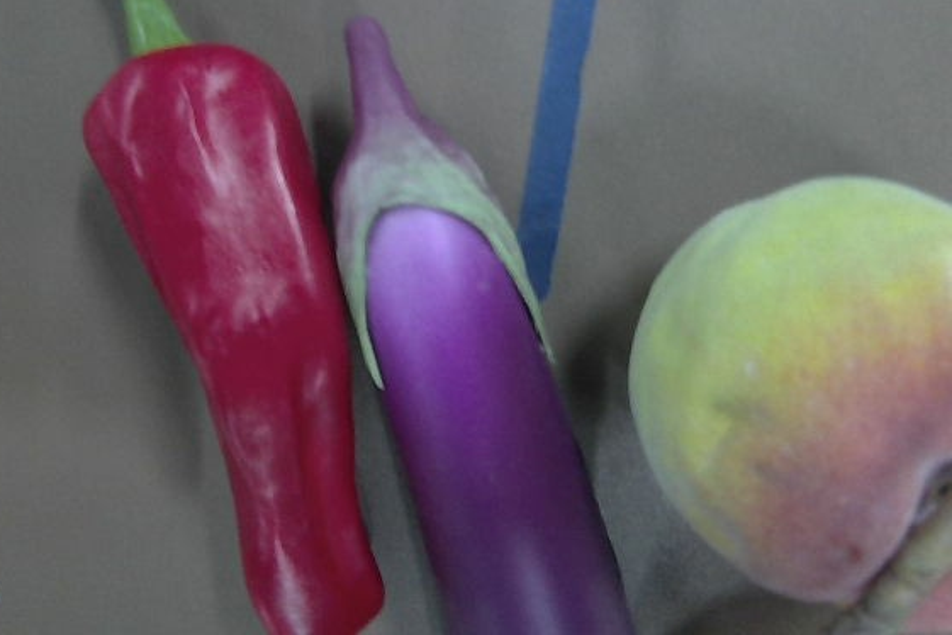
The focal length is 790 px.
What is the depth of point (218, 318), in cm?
15.3
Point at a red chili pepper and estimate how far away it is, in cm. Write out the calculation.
Location: (196, 141)
Edge pixels: (159, 289), (324, 228)
Size in pixels = sqrt((324 - 159)^2 + (289 - 228)^2) = 176 px
True size: about 3.5 cm
Distance from the camera = focal length * true size / size in pixels = 790 * 3.5 / 176 = 15.7 cm
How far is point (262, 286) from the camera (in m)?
0.15
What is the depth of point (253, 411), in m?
0.16
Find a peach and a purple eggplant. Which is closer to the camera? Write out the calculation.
Peach: pixel (791, 350), depth: about 12.2 cm
Purple eggplant: pixel (445, 308), depth: about 15.0 cm
Compare the depths: 12.2 < 15.0
Closer: peach
